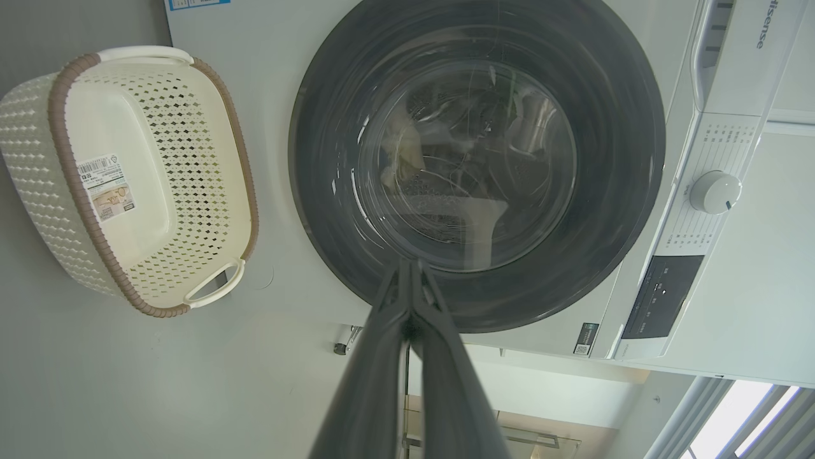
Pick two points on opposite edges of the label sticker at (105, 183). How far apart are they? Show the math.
Real size: about 7.9 cm
Edges: (95, 158), (118, 215)
Apparent size = sqrt((118 - 95)^2 + (215 - 158)^2) = 61 px
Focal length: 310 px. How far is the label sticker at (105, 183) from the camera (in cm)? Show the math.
Distance from the camera = focal length * real size / apparent size = 310 * 7.9 / 61 = 40.1 cm
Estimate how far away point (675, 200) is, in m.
0.365
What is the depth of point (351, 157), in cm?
45.1
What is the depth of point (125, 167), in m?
0.419
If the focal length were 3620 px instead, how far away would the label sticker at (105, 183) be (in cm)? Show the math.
Distance from the camera = focal length * real size / apparent size = 3620 * 7.9 / 61 = 468.8 cm
